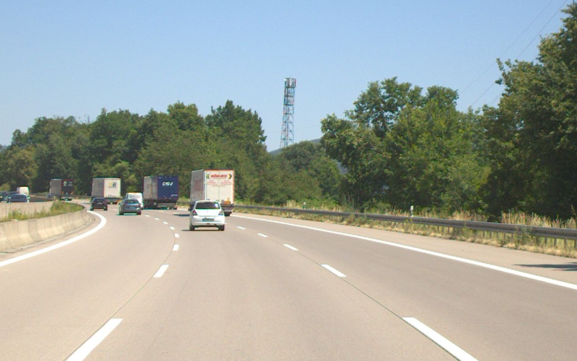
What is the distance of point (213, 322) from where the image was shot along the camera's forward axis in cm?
2036

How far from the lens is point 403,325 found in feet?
65.1

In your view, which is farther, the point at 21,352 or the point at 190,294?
the point at 190,294

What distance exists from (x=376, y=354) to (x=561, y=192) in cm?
5023

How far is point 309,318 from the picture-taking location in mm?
20801

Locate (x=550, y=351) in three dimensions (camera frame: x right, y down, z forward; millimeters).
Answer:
(2664, 1725, 16656)

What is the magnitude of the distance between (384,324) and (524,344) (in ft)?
9.84

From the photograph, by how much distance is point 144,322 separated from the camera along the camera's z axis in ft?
67.1

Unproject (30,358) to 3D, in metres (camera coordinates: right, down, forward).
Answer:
(-2.50, 1.72, 15.92)

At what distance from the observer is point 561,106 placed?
2450 inches

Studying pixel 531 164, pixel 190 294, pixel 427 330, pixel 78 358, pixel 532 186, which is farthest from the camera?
pixel 532 186

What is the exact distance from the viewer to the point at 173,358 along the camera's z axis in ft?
51.9

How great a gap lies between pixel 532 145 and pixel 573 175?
49.7ft

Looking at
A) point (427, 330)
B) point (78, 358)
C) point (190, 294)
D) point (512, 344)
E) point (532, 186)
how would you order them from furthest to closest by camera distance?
point (532, 186) > point (190, 294) > point (427, 330) > point (512, 344) > point (78, 358)

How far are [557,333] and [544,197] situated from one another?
184ft

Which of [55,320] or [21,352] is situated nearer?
[21,352]

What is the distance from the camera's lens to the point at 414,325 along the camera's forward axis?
19848 mm

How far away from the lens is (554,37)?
214ft

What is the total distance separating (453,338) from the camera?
18118mm

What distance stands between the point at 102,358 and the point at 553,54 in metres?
52.4

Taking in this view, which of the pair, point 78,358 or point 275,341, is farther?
point 275,341

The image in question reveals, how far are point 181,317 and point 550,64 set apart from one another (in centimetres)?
4604

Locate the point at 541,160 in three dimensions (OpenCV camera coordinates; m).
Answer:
(10.28, -0.81, 66.78)
